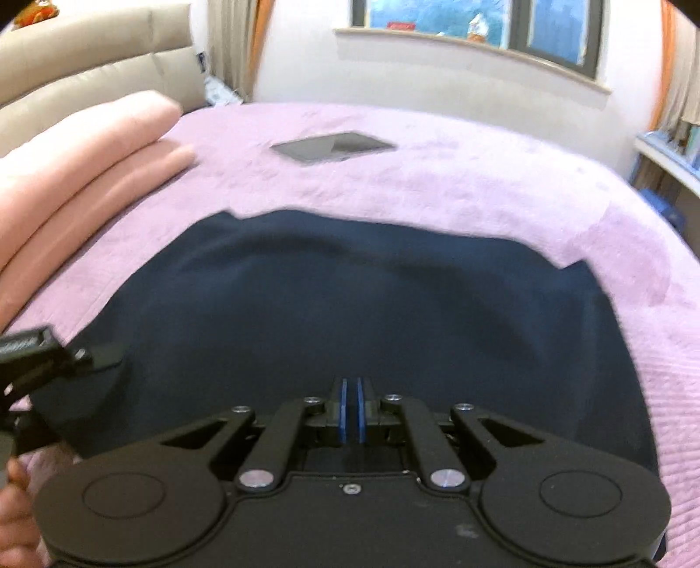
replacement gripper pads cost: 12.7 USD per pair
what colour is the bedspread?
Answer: Pinkish purple
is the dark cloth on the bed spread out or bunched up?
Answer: It's spread out mostly flat.
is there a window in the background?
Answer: Yes, there's a window on the far wall.
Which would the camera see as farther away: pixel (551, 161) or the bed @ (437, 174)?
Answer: pixel (551, 161)
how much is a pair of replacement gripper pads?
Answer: 12.7 USD
